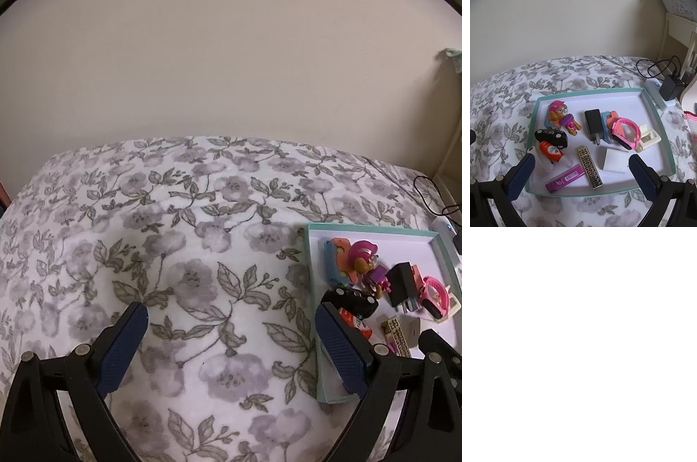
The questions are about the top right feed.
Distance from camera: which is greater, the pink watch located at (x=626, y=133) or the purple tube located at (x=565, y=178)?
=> pink watch
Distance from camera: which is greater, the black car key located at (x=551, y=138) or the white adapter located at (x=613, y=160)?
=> black car key
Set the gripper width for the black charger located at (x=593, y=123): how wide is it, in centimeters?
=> 2.7
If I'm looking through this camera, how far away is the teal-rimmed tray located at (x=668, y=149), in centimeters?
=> 17.7
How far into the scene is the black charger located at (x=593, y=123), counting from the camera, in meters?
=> 0.210
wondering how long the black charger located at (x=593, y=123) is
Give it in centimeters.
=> 6.9
